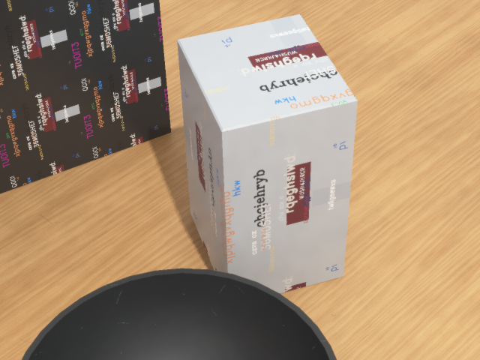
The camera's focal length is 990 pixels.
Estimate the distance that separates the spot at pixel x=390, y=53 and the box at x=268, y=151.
25.3cm
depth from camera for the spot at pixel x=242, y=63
That's 46.9cm.
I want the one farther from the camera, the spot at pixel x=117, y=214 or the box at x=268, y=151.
The spot at pixel x=117, y=214 lies farther out.
